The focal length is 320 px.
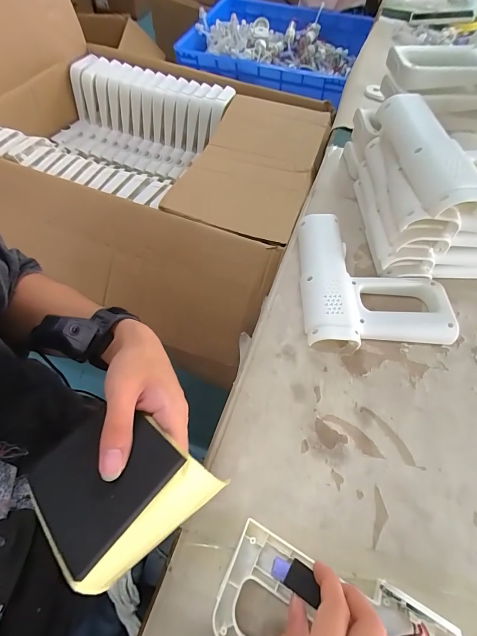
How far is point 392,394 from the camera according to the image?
366 mm

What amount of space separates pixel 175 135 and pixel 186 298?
0.525 meters

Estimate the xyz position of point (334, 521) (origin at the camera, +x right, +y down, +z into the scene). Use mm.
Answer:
(93, 197, 308)

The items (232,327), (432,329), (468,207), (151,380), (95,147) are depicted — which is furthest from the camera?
(95,147)

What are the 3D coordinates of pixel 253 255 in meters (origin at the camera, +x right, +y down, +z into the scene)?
(0.024, -0.096, 0.495)

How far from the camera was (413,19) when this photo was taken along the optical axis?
0.898 metres

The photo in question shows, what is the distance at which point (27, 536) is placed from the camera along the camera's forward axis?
0.333 m

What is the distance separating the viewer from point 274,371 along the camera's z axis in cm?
38.6

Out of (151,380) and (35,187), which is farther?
(35,187)

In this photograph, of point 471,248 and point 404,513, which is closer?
point 404,513

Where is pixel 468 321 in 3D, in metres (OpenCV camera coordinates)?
(0.301, 0.005, 0.408)

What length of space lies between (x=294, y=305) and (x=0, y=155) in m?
0.623

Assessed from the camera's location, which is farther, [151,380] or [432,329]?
[432,329]

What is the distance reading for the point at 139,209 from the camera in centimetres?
52.9

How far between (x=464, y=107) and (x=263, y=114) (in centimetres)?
42.2

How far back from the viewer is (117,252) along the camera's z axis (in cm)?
56.0

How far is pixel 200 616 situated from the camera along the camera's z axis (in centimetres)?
27.7

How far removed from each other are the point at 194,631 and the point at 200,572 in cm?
3.9

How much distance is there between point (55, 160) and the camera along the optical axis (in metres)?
0.627

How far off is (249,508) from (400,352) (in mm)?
250

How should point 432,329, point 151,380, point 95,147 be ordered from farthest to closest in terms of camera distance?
1. point 95,147
2. point 432,329
3. point 151,380

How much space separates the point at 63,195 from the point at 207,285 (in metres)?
0.294

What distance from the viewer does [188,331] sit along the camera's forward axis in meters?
0.577
